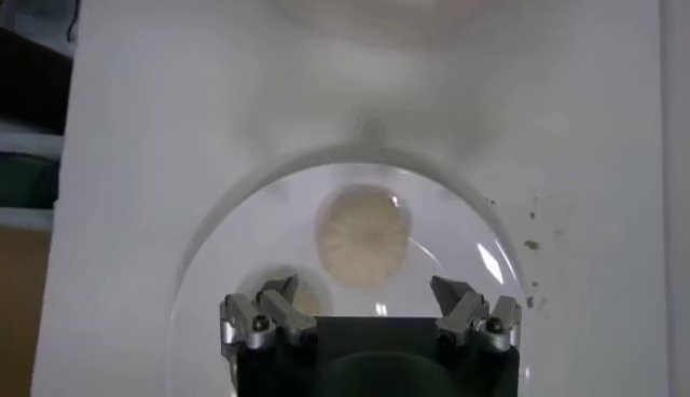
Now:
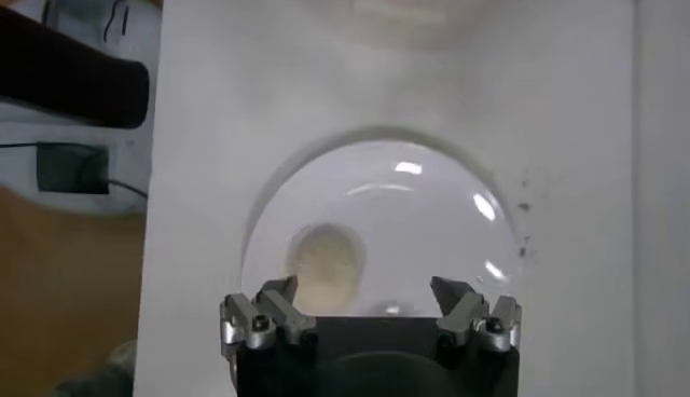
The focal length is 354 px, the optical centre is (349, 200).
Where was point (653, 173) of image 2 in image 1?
out of view
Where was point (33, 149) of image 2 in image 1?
out of view
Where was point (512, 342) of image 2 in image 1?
on the gripper
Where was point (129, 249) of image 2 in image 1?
hidden
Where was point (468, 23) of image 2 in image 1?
[465, 22]
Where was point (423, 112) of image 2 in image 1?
[409, 127]
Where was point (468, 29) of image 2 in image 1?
[465, 29]
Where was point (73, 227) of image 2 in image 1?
[33, 242]
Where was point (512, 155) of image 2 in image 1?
[517, 182]
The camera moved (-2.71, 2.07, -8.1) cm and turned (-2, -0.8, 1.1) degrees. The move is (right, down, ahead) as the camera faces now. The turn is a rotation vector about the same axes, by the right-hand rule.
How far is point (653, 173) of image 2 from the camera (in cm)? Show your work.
In image 1: out of view, so can't triangulate
Estimated depth ≈ 43.5 cm
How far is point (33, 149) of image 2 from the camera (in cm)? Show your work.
In image 1: out of view, so can't triangulate
Estimated depth ≈ 85.0 cm
